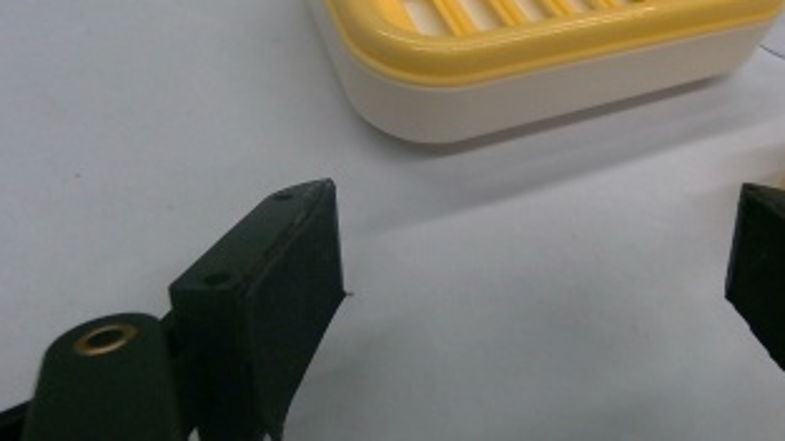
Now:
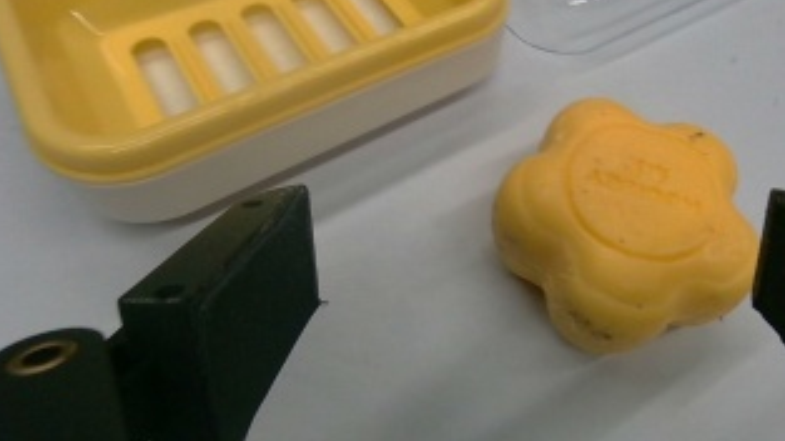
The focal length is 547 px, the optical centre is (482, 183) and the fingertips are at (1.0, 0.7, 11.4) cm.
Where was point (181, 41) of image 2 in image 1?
out of view
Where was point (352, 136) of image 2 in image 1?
[615, 98]
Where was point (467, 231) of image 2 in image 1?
[726, 216]
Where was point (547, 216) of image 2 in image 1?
out of view
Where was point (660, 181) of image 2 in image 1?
out of view
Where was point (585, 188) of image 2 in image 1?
out of view
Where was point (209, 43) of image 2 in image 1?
out of view
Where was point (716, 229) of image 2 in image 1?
out of view
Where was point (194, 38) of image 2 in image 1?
out of view
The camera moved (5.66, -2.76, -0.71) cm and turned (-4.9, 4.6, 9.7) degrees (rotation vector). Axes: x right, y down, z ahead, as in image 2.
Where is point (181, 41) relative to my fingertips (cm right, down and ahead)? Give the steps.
In image 1: out of view, so can't triangulate
Depth by eye ≈ 17.2 cm
Right of the camera = (x − centre x) × depth / focal length = (181 − 482) × 17.2 / 547 = -9.5 cm
Down from the camera = (y − centre y) × depth / focal length = (41 − 183) × 17.2 / 547 = -4.5 cm
Offset = (right, down, depth) − fingertips = (-9.5, -4.5, 17.2) − (1.0, 0.7, 11.4) = (-10.5, -5.2, 5.8) cm
Between the fingers? no
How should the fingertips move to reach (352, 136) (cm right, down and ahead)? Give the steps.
In image 1: (615, 98)
Lens distortion: small
Without the rotation = (615, 98) rotated by (4.9, -4.6, -9.7) degrees = (551, 33)
Shift in x = 551 − 352 = 199 px
Pixels from centre = 551 − 482 = 69 px
Depth = (focal length × move right − pixels from centre × move ahead) / shift = (547 × 5.66 − 69 × (-0.71)) / 199 = (3096.02 − (-48.99)) / 199 = 3145.01 / 199 = 15.8 cm
Right of the camera = (x − centre x) × depth / focal length = (352 − 482) × 15.8 / 547 = -3.8 cm
Down from the camera = (y − centre y) × depth / focal length = (136 − 183) × 15.8 / 547 = -1.4 cm
Offset = (right, down, depth) − fingertips = (-3.8, -1.4, 15.8) − (1.0, 0.7, 11.4) = (-4.8, -2.1, 4.4) cm
Between the fingers? no
